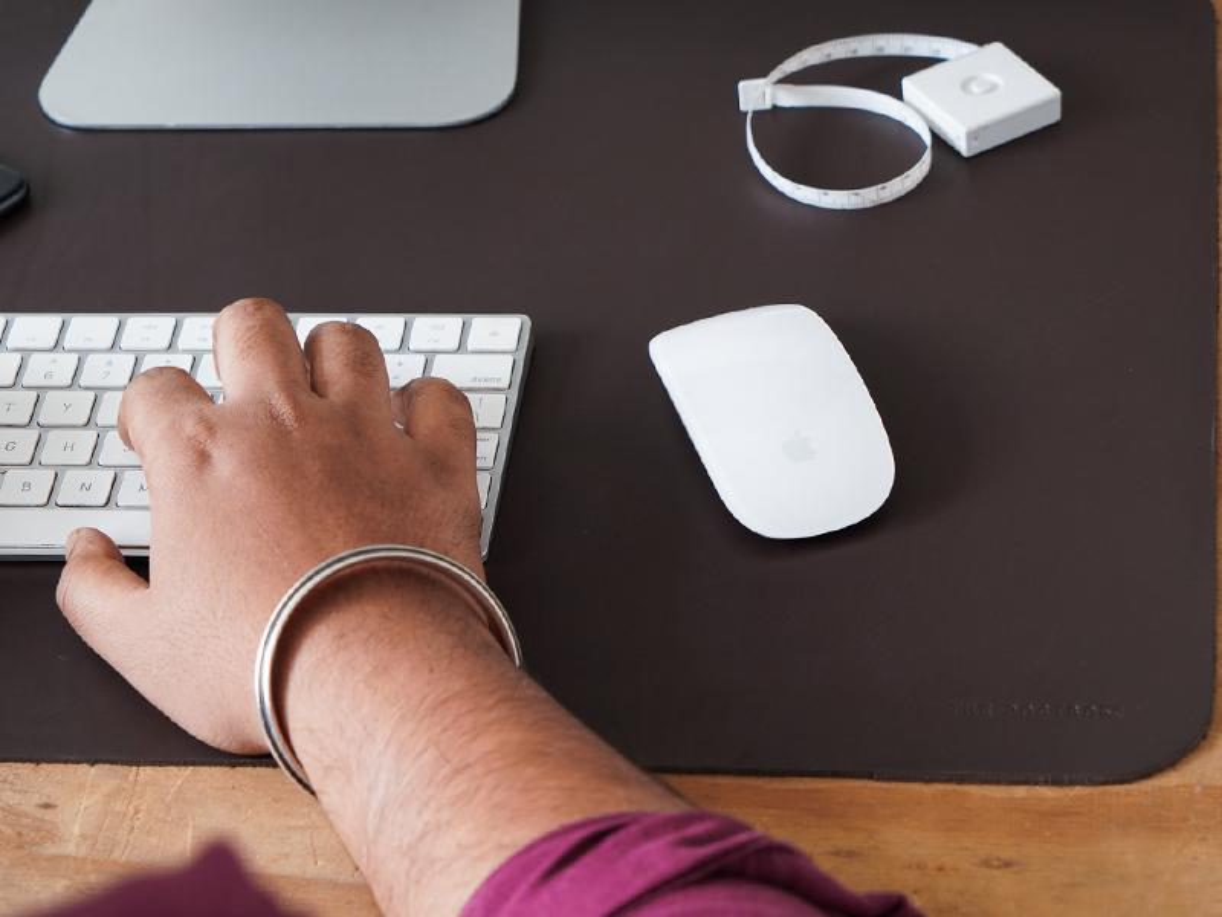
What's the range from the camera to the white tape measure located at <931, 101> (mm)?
Roughly 823 mm.

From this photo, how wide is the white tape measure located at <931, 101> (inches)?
Roughly 2 in.

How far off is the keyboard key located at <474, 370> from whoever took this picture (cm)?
Roughly 75 cm.

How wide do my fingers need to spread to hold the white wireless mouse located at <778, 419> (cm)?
Roughly 6 cm.

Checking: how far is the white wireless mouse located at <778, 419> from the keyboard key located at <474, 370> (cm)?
Roughly 11 cm.

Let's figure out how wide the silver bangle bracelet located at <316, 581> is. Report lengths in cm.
Roughly 7 cm.

